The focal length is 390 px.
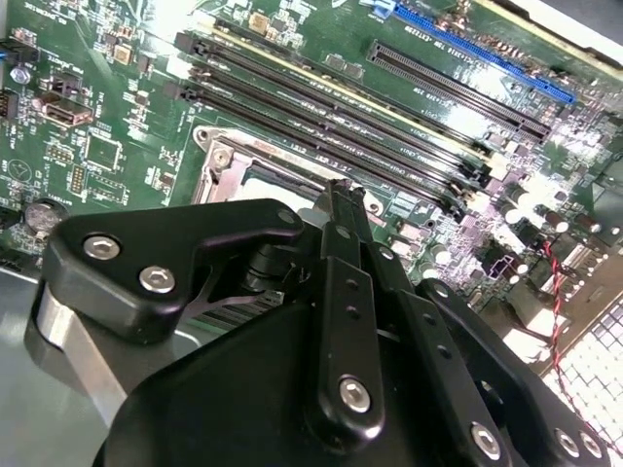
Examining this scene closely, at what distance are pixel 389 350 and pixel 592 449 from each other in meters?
0.047

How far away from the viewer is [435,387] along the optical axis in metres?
0.073

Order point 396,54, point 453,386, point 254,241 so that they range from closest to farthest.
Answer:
1. point 453,386
2. point 254,241
3. point 396,54

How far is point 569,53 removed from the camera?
0.105 metres

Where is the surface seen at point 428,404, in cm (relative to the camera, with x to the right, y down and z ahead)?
(2.2, 3.3, 7.3)

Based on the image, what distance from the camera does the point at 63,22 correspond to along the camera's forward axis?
16.9 centimetres

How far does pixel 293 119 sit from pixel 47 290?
133 millimetres

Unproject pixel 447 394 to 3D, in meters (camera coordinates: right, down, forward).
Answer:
(0.026, 0.030, 0.071)

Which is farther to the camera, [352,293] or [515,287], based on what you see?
[515,287]

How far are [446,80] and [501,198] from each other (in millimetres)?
72

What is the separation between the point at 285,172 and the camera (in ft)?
0.630

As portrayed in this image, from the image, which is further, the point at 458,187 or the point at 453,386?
the point at 458,187

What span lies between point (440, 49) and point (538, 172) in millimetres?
80

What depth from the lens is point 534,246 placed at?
19.2 centimetres

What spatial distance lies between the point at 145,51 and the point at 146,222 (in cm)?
12.6

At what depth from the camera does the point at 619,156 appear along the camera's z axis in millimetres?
186

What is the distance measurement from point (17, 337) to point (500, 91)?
0.264 m

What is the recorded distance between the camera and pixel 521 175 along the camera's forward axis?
0.193 meters

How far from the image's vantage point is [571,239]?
0.196 metres

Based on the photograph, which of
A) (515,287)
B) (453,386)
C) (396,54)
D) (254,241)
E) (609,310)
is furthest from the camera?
(515,287)

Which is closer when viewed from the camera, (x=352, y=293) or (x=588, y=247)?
(x=352, y=293)

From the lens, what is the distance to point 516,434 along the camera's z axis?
8.5 centimetres

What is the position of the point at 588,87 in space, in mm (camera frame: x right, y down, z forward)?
(97, -50, 133)
